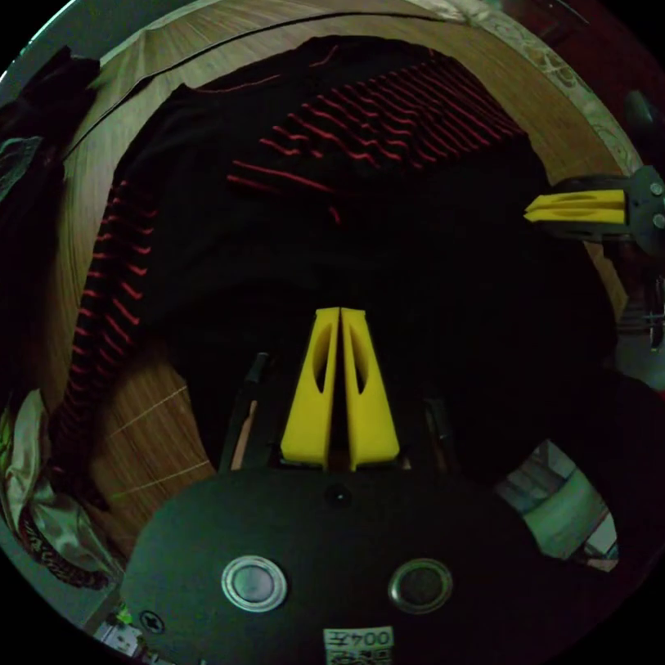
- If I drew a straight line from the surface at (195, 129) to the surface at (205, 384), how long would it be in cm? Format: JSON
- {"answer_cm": 30.6}
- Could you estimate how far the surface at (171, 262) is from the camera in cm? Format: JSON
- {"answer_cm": 19.5}
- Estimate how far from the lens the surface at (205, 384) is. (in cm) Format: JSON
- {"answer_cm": 20.1}
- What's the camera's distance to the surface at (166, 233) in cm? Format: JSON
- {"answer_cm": 19.4}
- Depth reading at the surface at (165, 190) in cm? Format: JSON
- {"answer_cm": 19.1}
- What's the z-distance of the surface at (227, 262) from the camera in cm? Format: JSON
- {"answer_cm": 19.8}
